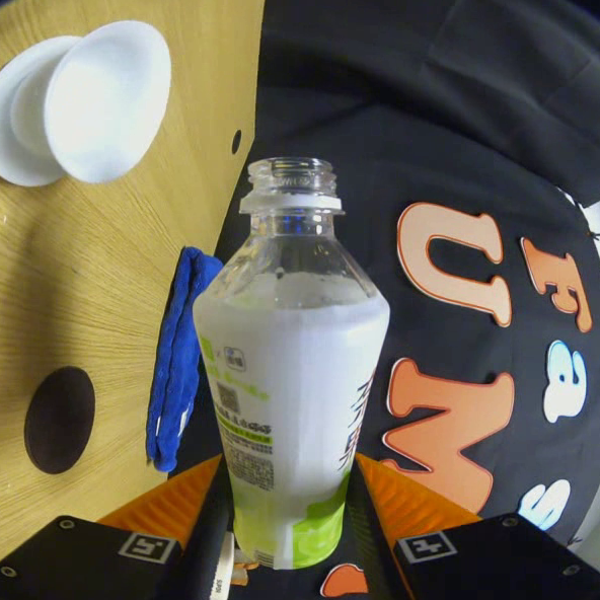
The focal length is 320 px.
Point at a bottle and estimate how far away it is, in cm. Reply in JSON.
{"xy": [292, 367], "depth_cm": 8.2}
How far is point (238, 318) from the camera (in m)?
0.08
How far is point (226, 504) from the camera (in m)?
0.11
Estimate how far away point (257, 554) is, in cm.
11.9
